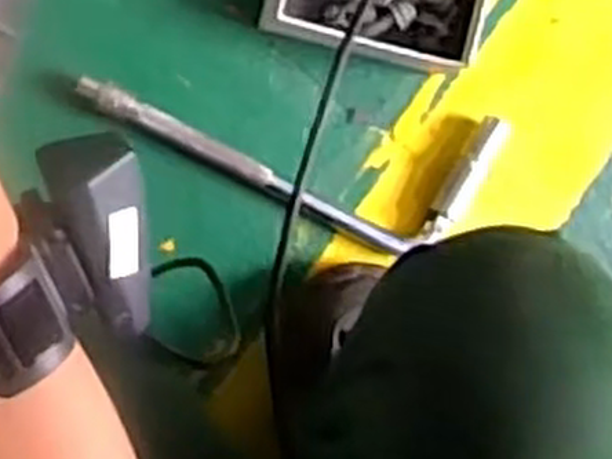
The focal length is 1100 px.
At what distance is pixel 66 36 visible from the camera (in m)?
0.724

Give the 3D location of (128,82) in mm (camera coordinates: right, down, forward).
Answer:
(-122, -102, 746)

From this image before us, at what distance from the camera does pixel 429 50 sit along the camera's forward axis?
0.778 m

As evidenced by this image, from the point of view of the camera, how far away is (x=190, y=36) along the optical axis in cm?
75.4

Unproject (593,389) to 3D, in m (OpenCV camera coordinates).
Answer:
(0.090, 0.051, 0.375)

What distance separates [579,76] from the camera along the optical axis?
32.41 inches

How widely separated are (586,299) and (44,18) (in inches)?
17.73

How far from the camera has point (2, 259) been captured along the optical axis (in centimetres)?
32.9

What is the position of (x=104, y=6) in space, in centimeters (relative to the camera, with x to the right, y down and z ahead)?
(-13.7, -15.2, 73.2)

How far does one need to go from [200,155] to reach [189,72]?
0.061 metres

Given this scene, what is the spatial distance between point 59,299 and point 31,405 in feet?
0.119

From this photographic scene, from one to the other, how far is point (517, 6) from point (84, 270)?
558mm

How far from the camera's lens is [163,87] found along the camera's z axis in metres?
0.754

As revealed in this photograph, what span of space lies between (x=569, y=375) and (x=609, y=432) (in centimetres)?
2.3

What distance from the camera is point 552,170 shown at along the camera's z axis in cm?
83.7

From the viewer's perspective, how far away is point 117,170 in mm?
357

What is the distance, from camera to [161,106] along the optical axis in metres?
0.755
